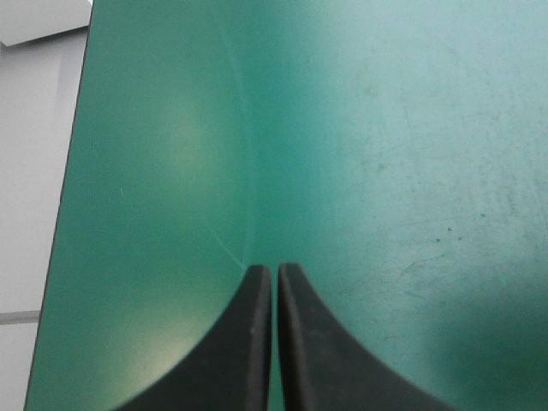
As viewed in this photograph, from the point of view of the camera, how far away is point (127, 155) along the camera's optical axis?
1.451 feet

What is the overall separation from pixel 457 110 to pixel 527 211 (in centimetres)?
10.8

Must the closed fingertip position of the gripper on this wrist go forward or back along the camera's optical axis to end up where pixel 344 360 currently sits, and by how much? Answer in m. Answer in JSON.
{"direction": "back", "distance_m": 0.048}

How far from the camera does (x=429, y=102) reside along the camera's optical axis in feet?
1.321

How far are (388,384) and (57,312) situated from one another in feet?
1.316

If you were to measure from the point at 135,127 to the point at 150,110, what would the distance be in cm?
2.4

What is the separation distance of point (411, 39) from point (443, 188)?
0.163 metres

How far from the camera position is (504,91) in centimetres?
39.3

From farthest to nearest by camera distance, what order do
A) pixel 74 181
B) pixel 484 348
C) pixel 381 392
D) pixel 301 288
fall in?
pixel 74 181, pixel 484 348, pixel 301 288, pixel 381 392

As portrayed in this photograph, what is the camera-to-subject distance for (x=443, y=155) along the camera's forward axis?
14.99 inches

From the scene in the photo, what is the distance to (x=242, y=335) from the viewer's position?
8.1cm

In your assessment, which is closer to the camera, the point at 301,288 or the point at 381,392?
the point at 381,392

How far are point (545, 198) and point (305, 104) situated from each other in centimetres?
22.5

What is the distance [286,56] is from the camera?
1.486 feet

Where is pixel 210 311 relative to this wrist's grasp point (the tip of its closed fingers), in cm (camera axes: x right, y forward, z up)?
(-5.4, 24.7, -7.9)

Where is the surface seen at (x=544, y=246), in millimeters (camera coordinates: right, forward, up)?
(216, 339, -49)

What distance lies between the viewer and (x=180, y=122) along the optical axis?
44.6 cm

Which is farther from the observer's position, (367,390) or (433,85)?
(433,85)

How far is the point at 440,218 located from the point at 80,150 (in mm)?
366

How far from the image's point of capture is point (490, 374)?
31.5 cm

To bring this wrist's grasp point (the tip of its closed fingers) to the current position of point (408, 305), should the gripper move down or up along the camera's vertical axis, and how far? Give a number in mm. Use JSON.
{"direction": "down", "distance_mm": 66}

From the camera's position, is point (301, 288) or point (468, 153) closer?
point (301, 288)

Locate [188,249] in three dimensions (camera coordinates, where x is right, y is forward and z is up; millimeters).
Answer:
(-75, 391, -60)

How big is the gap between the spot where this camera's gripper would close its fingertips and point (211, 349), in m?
0.046

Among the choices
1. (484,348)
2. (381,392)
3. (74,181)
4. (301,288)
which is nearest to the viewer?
(381,392)

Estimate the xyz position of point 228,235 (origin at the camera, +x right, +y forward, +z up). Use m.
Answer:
(-0.039, 0.389, -0.048)

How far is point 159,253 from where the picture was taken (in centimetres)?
39.5
